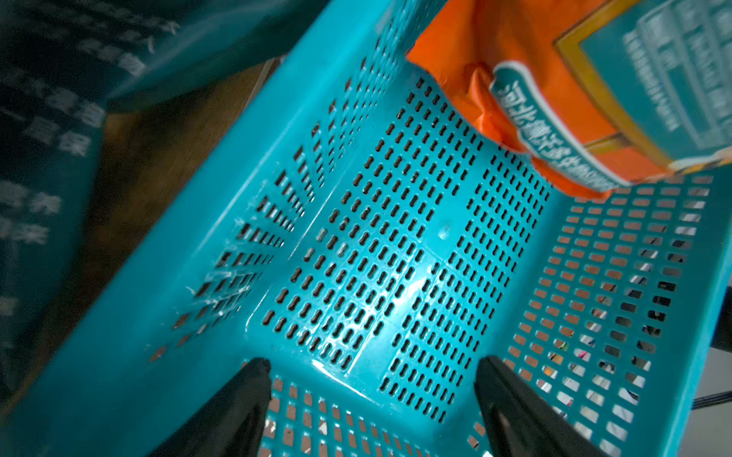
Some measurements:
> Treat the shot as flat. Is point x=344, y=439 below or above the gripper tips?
Below.
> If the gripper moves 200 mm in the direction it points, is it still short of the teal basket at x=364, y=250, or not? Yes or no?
No.
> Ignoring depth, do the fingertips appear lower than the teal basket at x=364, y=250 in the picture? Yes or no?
Yes.
